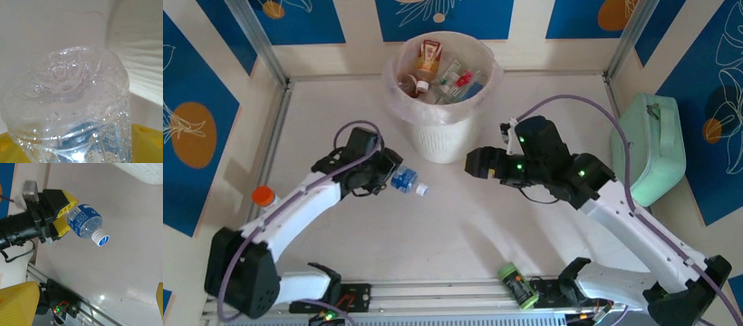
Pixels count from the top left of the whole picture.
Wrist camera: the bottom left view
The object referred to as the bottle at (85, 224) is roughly 0.10 metres long.
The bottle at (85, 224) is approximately 0.06 metres in width.
